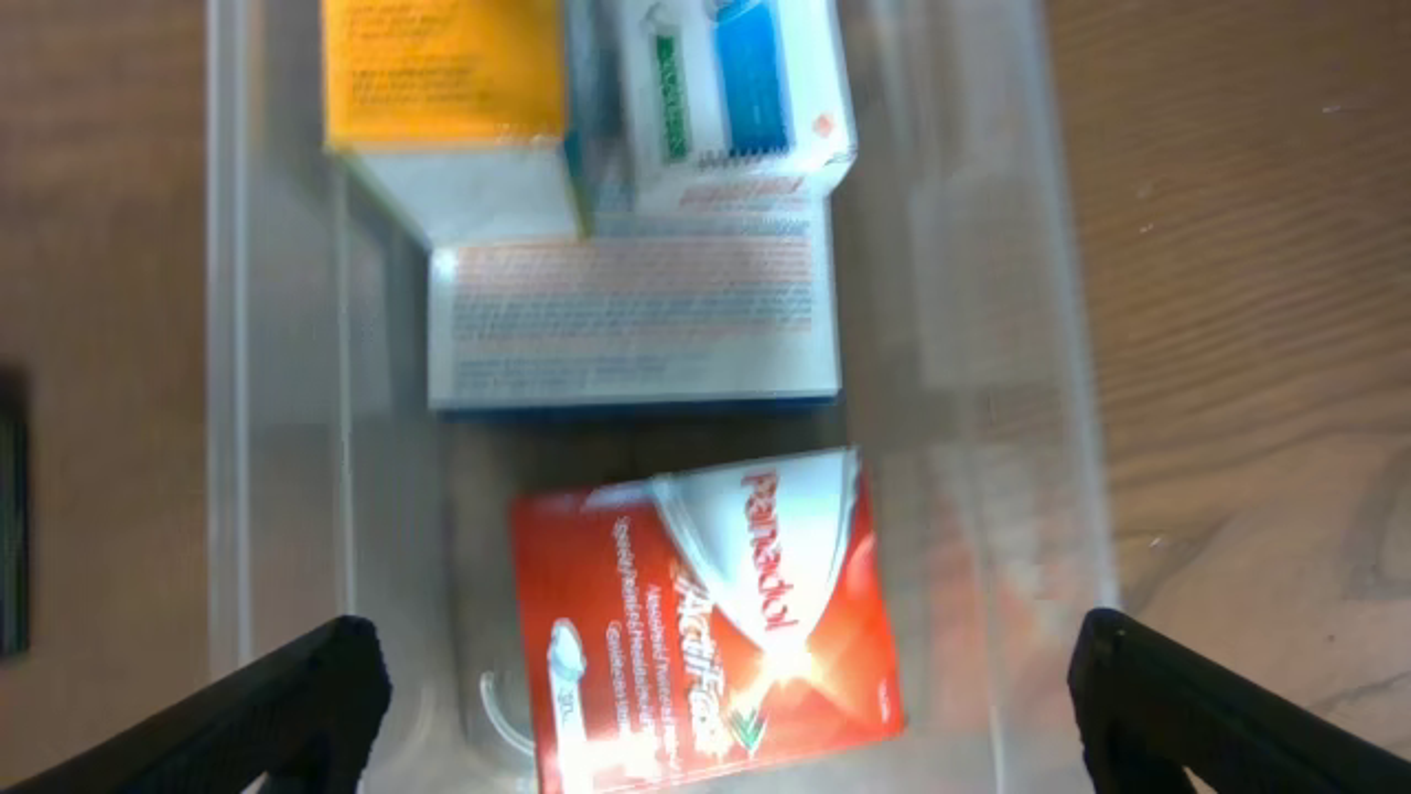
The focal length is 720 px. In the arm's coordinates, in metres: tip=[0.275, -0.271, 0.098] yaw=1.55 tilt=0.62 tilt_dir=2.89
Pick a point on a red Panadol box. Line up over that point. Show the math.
Red Panadol box: pixel (702, 609)
Going straight down, the gripper lands at: (658, 592)
Offset right in the image ≈ 0.010 m
Offset up in the image ≈ -0.004 m
Image right, in the arm's axes = (cos(yaw), sin(yaw)) = (cos(1.55), sin(1.55)) = (0.021, 1.000)
Image up, in the arm's axes = (-sin(yaw), cos(yaw)) = (-1.000, 0.021)
Move = offset right × image right + offset up × image up = 0.010 × (0.021, 1.000) + (-0.004) × (-1.000, 0.021) = (0.004, 0.010) m
Goal = tip + move = (0.275, -0.271) + (0.004, 0.010) = (0.279, -0.261) m
Distance to move = √(0.004² + 0.010²) = 0.011 m
Already lined up (within 0.02 m)? 0.011 < 0.02, so yes
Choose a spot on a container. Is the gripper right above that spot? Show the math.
Container: pixel (360, 488)
Going straight down, the gripper lands at: (658, 592)
Offset right in the image ≈ -0.078 m
Offset up in the image ≈ 0.023 m
Image right, in the arm's axes = (cos(yaw), sin(yaw)) = (cos(1.55), sin(1.55)) = (0.021, 1.000)
Image up, in the arm's axes = (-sin(yaw), cos(yaw)) = (-1.000, 0.021)
Move = offset right × image right + offset up × image up = -0.078 × (0.021, 1.000) + 0.023 × (-1.000, 0.021) = (-0.025, -0.078) m
Goal = tip + move = (0.275, -0.271) + (-0.025, -0.078) = (0.250, -0.349) m
Distance to move = √((-0.025)² + (-0.078)²) = 0.082 m
Lined up (within 0.02 m)? 0.082 ≥ 0.02, so no
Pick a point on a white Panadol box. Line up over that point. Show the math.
White Panadol box: pixel (741, 135)
Going straight down, the gripper lands at: (658, 592)
Offset right in the image ≈ 0.015 m
Offset up in the image ≈ 0.100 m
Image right, in the arm's axes = (cos(yaw), sin(yaw)) = (cos(1.55), sin(1.55)) = (0.021, 1.000)
Image up, in the arm's axes = (-sin(yaw), cos(yaw)) = (-1.000, 0.021)
Move = offset right × image right + offset up × image up = 0.015 × (0.021, 1.000) + 0.100 × (-1.000, 0.021) = (-0.100, 0.017) m
Goal = tip + move = (0.275, -0.271) + (-0.100, 0.017) = (0.175, -0.254) m
Distance to move = √((-0.100)² + 0.017²) = 0.101 m
Already lined up (within 0.02 m)? 0.101 ≥ 0.02, so no
